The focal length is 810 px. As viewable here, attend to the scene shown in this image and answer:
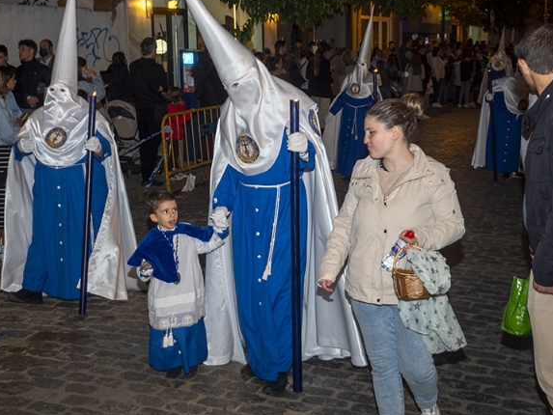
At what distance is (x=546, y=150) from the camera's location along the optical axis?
11.9ft

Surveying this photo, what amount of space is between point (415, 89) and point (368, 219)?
21980mm

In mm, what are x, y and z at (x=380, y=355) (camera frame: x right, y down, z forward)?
(536, 761, 4196)

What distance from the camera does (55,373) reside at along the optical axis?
5.51 metres

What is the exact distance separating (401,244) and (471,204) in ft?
23.9

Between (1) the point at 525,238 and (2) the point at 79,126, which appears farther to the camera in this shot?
(1) the point at 525,238

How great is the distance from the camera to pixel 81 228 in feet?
23.0

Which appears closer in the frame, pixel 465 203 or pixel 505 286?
pixel 505 286

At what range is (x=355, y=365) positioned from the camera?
18.0ft

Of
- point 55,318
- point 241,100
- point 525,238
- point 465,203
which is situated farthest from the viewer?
point 465,203

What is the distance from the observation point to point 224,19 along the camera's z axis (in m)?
22.1

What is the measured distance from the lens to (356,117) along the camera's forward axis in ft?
40.6

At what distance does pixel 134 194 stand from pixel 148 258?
6434mm

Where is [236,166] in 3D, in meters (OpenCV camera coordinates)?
(-0.26, -0.27, 5.26)

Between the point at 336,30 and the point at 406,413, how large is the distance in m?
30.1

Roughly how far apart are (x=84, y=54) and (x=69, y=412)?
44.7ft

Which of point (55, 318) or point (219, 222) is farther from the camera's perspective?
point (55, 318)

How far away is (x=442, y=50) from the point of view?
1192 inches

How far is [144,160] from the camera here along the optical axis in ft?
40.1

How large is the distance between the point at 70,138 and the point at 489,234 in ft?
16.0

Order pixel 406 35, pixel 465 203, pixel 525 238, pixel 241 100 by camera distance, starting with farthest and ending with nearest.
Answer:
pixel 406 35 > pixel 465 203 > pixel 525 238 > pixel 241 100

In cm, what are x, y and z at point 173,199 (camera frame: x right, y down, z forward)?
(-69, -6, 546)

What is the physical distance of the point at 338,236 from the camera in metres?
4.29
